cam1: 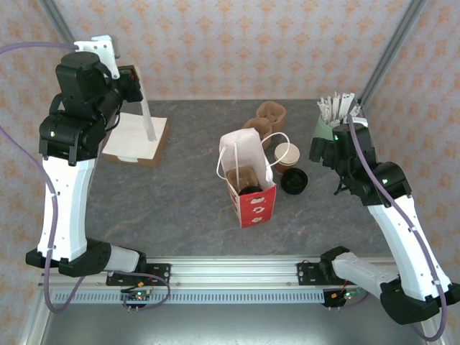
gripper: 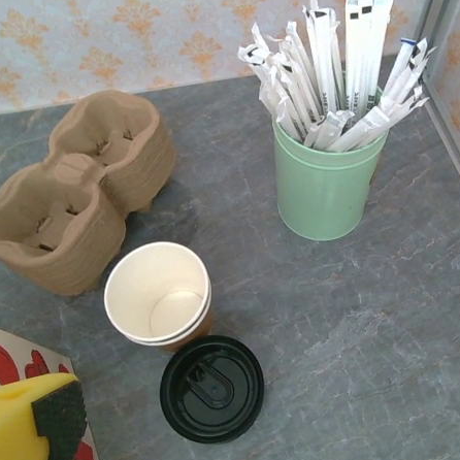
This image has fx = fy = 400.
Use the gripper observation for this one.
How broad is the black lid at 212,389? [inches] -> About 3.5 in
